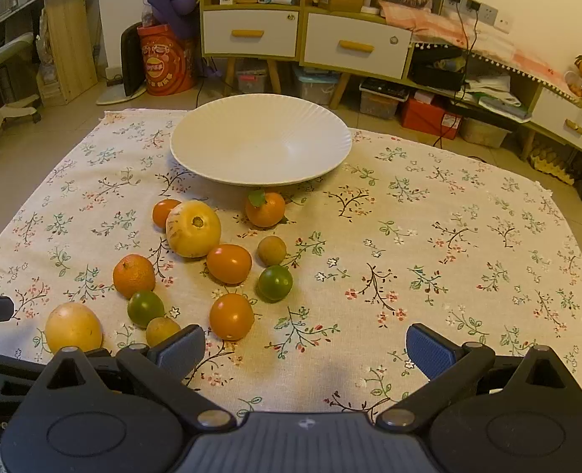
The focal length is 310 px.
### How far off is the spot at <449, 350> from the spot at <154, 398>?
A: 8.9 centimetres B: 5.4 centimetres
A

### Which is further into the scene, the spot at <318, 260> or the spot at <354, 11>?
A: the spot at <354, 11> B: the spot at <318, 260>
A

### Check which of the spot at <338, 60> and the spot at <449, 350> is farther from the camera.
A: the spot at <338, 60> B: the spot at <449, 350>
A

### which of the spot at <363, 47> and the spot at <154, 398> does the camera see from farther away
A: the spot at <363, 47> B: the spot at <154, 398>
A

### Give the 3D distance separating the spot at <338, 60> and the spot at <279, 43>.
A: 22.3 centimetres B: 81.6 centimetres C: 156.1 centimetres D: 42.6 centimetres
A

